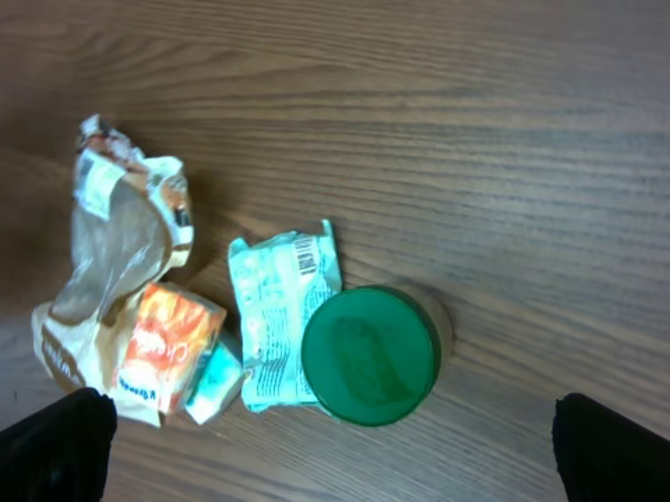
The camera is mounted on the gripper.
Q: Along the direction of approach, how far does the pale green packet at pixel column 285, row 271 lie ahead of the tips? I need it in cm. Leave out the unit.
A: 19.4
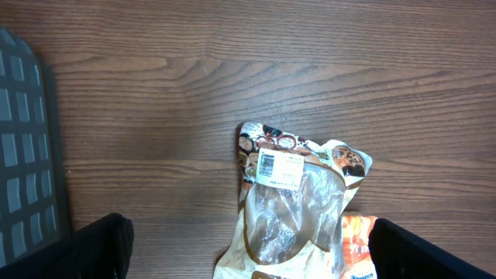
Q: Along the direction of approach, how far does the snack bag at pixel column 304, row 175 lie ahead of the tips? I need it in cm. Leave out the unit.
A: 15.7
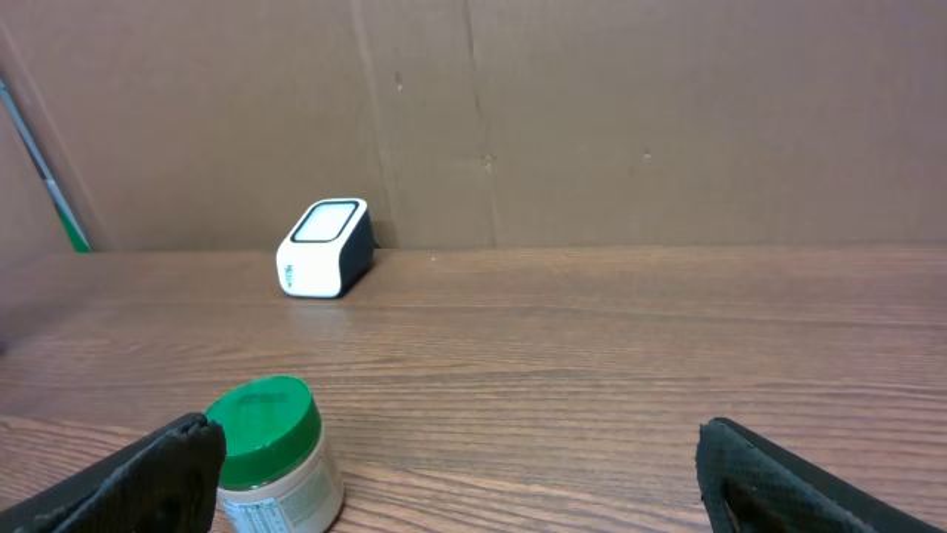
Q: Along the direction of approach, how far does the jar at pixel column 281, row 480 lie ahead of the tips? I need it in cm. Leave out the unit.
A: 11.4
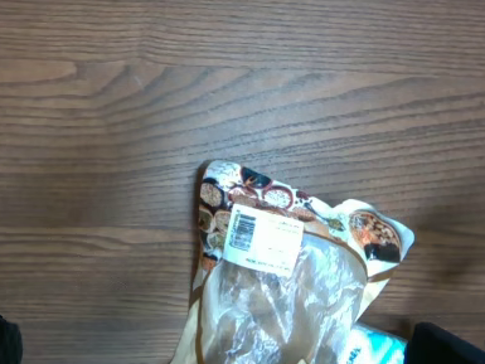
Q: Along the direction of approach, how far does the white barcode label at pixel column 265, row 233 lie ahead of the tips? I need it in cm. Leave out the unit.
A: 16.1
